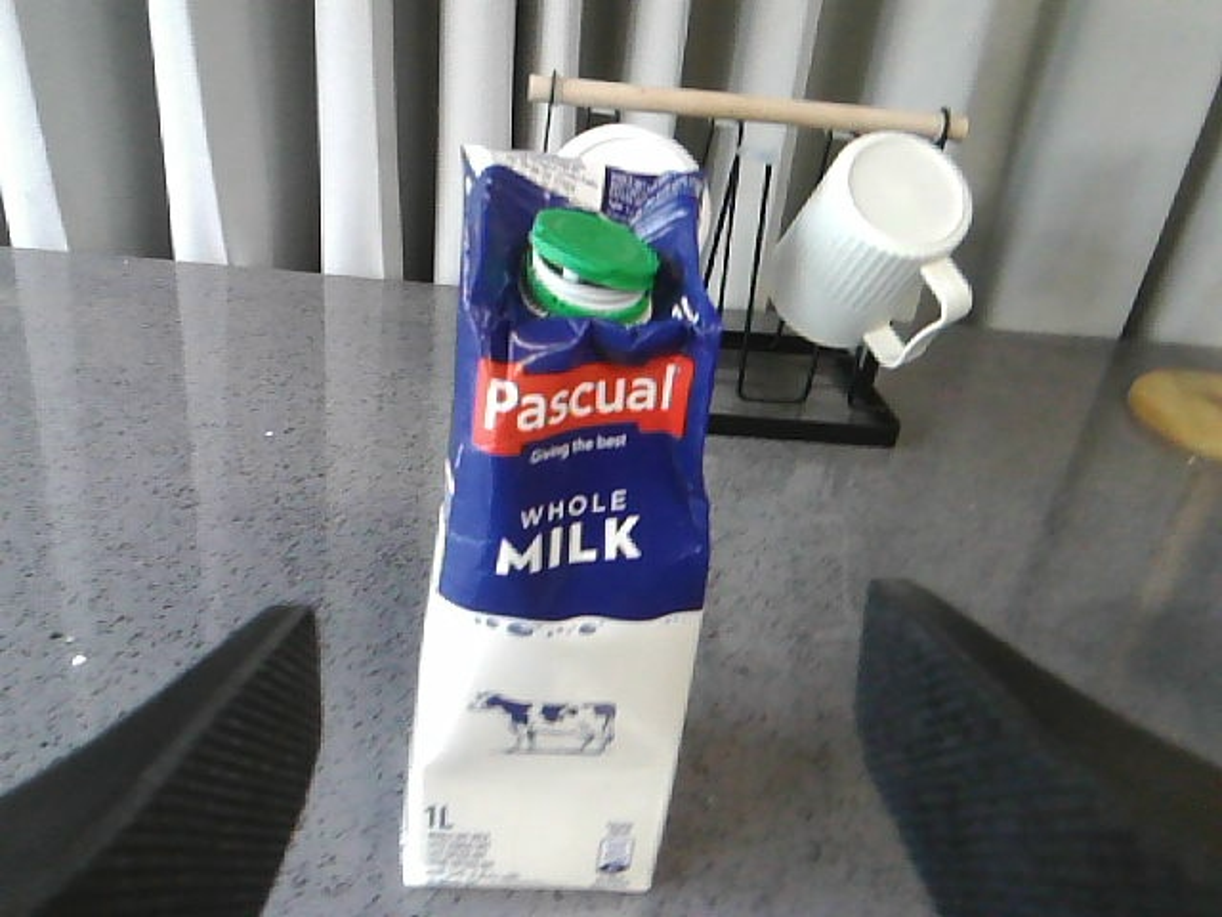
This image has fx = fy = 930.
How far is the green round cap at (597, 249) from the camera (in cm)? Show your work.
True span: about 2.9 cm
Edges: (535, 222), (654, 275)
Span in the image = sqrt((654 - 535)^2 + (275 - 222)^2) = 130 px
Depth = focal length * true span / span in the image = 930 * 2.9 / 130 = 20.7 cm
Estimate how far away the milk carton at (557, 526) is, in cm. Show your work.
True span: about 6.6 cm
Edges: (440, 516), (708, 541)
Span in the image = sqrt((708 - 440)^2 + (541 - 516)^2) = 269 px
Depth = focal length * true span / span in the image = 930 * 6.6 / 269 = 22.8 cm
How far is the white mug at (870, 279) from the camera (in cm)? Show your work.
True span: about 11.7 cm
Edges: (825, 344), (952, 163)
Span in the image = sqrt((952 - 825)^2 + (344 - 163)^2) = 221 px
Depth = focal length * true span / span in the image = 930 * 11.7 / 221 = 49.2 cm
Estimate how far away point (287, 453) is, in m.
0.48
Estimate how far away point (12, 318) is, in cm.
58.3
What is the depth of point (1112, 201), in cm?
70.1
